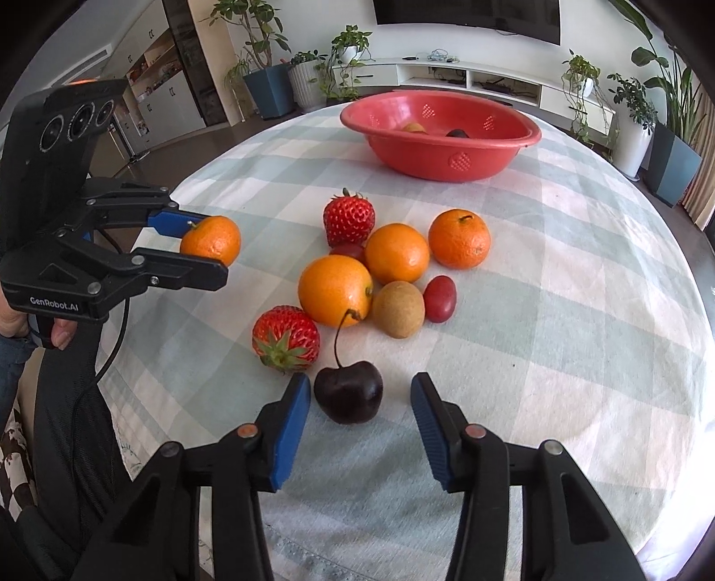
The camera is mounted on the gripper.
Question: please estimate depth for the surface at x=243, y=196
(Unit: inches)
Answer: Around 10.0 in.

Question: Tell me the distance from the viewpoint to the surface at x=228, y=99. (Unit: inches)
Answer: 79.5 in.

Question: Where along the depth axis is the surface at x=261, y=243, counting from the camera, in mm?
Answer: The camera is 206 mm from the surface at x=261, y=243.

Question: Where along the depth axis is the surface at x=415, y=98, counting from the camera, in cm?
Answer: Around 25.8 cm.

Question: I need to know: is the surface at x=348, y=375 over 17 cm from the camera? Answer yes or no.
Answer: No.

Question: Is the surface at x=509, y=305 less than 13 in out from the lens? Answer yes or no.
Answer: Yes.

